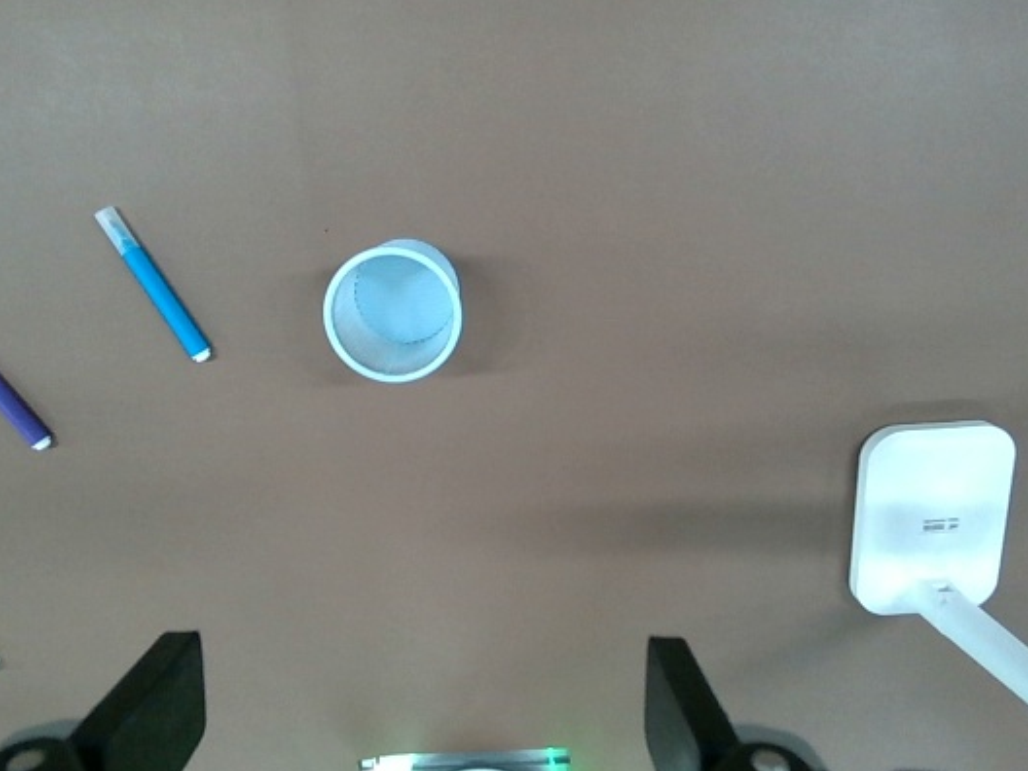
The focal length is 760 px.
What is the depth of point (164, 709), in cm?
13.0
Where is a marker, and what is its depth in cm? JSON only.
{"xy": [131, 250], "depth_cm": 56.7}
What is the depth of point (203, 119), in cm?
54.7
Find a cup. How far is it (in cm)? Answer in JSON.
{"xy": [394, 298], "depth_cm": 57.3}
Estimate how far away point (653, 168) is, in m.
0.552
